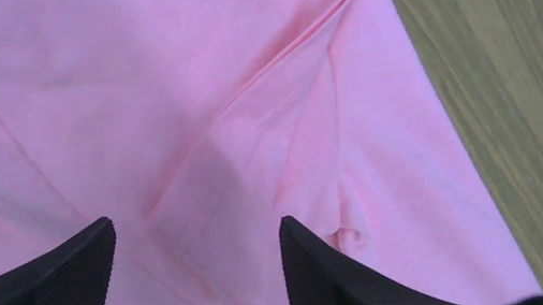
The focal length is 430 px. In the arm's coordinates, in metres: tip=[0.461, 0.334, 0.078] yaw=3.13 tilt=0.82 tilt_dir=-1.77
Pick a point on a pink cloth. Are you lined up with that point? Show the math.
Pink cloth: pixel (194, 77)
Going straight down, the gripper lands at: (179, 205)
Gap right in the image ≈ 0.008 m
Gap up in the image ≈ 0.058 m
Image right, in the arm's axes = (cos(yaw), sin(yaw)) = (cos(3.13), sin(3.13)) = (-1.000, 0.012)
Image up, in the arm's axes = (-sin(yaw), cos(yaw)) = (-0.012, -1.000)
Move = gap right · image right + gap up · image up = 0.008 · (-1.000, 0.012) + 0.058 · (-0.012, -1.000) = (-0.009, -0.058) m
Target = tip + move = (0.461, 0.334) + (-0.009, -0.058) = (0.452, 0.276) m
Distance to move = √((-0.009)² + (-0.058)²) = 0.059 m
Lined up (within 0.02 m)? 0.059 ≥ 0.02, so no
